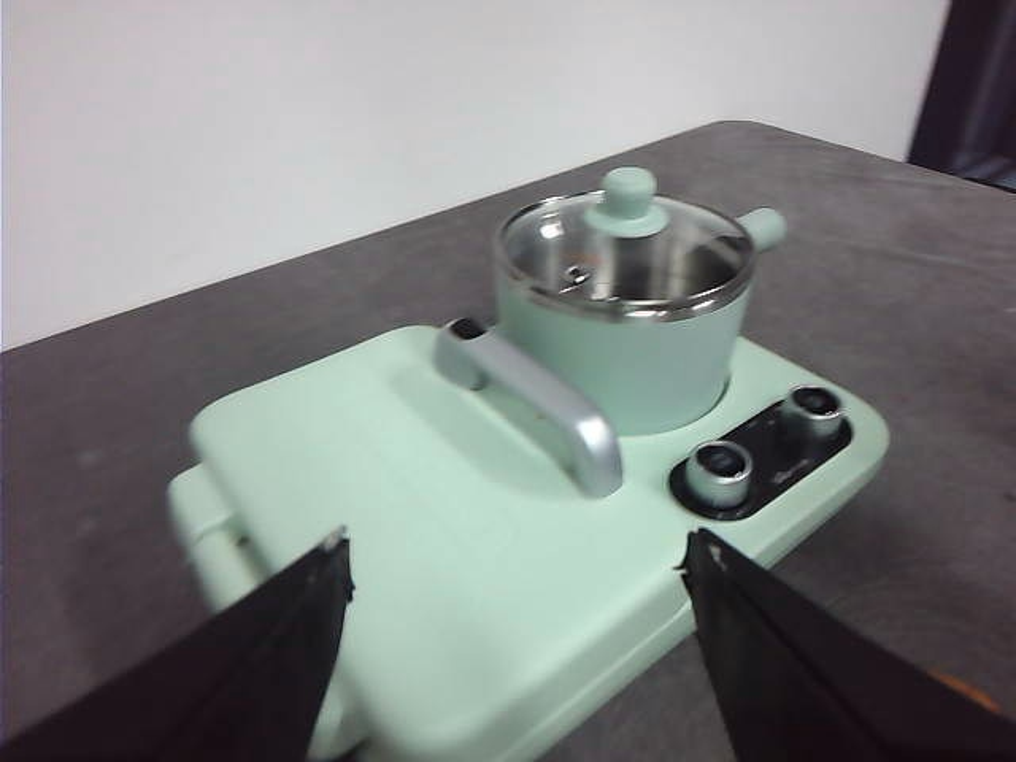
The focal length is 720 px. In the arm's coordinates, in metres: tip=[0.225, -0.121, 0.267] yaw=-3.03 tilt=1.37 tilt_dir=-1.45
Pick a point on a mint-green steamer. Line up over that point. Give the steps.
Mint-green steamer: at (623, 337)
Where the gripper would land: below the image
Gap right in the image ≈ 0.048 m
Gap up in the image ≈ 0.253 m
Image right, in the arm's axes = (cos(yaw), sin(yaw)) = (cos(-3.03), sin(-3.03)) = (-0.994, -0.111)
Image up, in the arm's axes = (-sin(yaw), cos(yaw)) = (0.111, -0.994)
Move = gap right × image right + gap up × image up = 0.048 × (-0.994, -0.111) + 0.253 × (0.111, -0.994) = (-0.020, -0.257) m
Goal = tip + move = (0.225, -0.121) + (-0.020, -0.257) = (0.205, -0.378) m
Length of the move = √((-0.020)² + (-0.257)²) = 0.258 m
Already lined up (within 0.02 m)? 0.258 ≥ 0.02, so no
